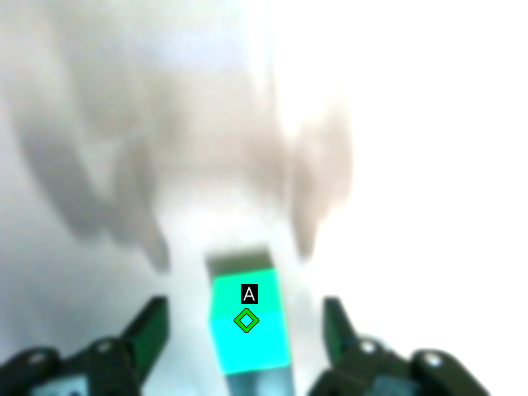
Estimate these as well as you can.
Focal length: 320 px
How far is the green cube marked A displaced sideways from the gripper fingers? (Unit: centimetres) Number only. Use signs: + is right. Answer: 0.2
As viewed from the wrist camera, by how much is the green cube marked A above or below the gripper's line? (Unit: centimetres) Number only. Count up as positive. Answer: 1.2
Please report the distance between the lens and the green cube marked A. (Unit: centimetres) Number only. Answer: 14.0
